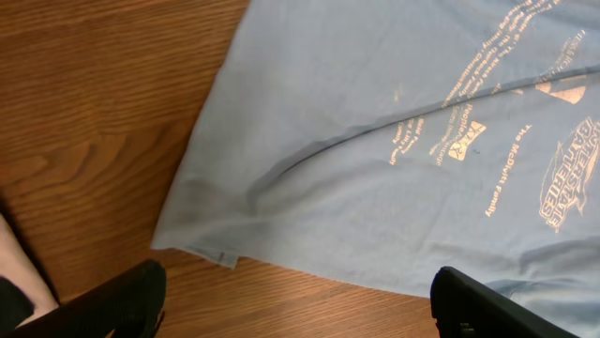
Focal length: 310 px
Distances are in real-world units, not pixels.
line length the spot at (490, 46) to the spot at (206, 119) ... 10.4 inches
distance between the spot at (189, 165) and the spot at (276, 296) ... 5.9 inches
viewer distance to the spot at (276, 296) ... 11.7 inches
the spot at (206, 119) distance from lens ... 10.1 inches
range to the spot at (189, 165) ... 10.3 inches
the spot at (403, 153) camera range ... 11.3 inches
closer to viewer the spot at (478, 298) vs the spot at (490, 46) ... the spot at (478, 298)
